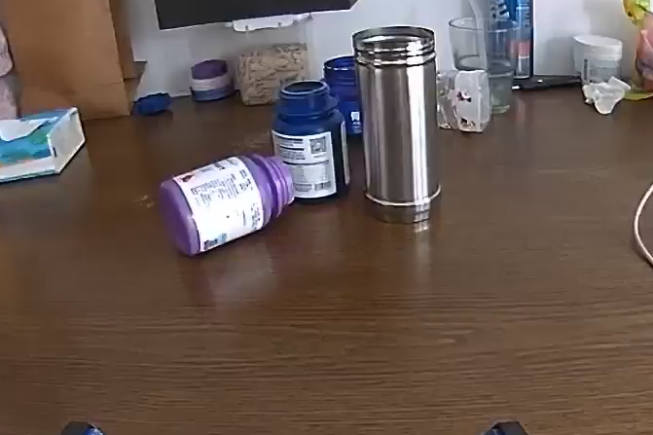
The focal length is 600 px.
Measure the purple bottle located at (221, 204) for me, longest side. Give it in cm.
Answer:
The longest side of the purple bottle located at (221, 204) is approximately 10.6 centimetres.
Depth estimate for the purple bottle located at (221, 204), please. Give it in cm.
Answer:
The purple bottle located at (221, 204) appears at a camera distance of 44.6 centimetres.
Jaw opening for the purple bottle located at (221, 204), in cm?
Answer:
The purple bottle located at (221, 204) measures 6.3 centimetres across.
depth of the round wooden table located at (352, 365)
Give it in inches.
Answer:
The camera is separated from the round wooden table located at (352, 365) by 13.8 inches.
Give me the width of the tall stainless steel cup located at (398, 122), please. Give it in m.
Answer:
A grasp on the tall stainless steel cup located at (398, 122) requires a jaw opening of about 0.056 metres.
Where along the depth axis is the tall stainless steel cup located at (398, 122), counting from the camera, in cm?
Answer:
From the lens, the tall stainless steel cup located at (398, 122) is about 43.9 centimetres away.
